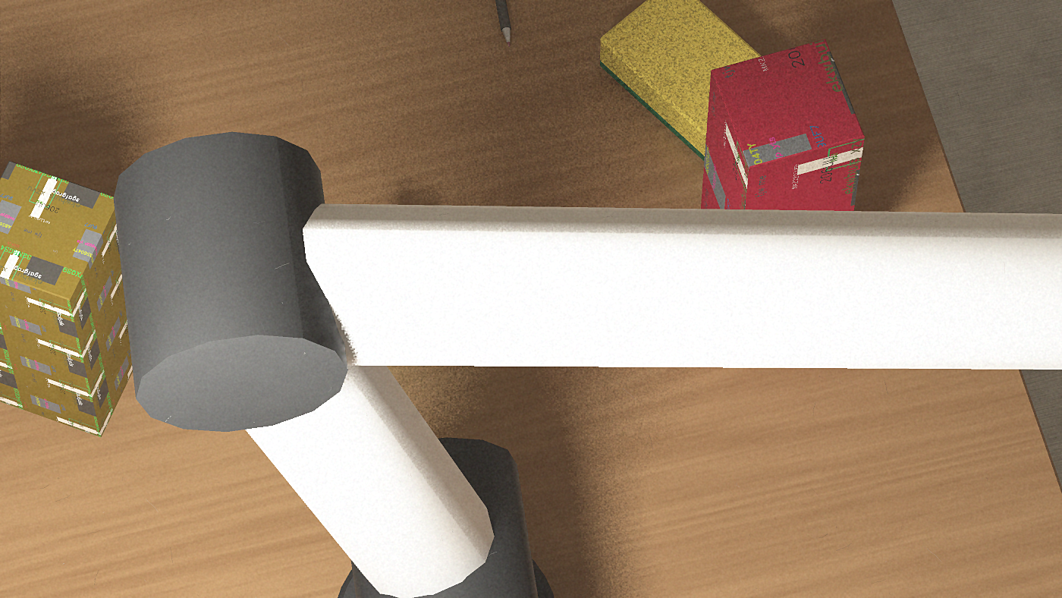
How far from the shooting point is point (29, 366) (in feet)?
8.087

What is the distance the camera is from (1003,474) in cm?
251.1

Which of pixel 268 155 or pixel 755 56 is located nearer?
pixel 268 155

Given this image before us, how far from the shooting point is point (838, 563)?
248.3cm

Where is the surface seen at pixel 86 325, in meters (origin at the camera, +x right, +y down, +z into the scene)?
(-0.268, 0.016, 2.407)

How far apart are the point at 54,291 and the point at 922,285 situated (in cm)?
58.3

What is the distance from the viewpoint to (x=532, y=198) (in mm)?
2602

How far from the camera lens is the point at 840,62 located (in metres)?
2.648

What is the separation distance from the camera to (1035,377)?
10.611 ft

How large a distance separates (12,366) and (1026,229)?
720mm

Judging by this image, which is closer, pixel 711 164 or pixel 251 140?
pixel 251 140

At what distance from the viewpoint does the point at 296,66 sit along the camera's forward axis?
8.685 ft

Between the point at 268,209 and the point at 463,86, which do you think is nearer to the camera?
the point at 268,209

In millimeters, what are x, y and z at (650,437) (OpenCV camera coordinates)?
(75, 87, 2523)

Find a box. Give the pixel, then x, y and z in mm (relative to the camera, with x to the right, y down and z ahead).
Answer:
(61,300), at (-277, 1, 2359)

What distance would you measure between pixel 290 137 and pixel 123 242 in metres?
0.637

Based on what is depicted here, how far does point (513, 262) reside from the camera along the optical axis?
1.985m

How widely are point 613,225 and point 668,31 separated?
627 mm
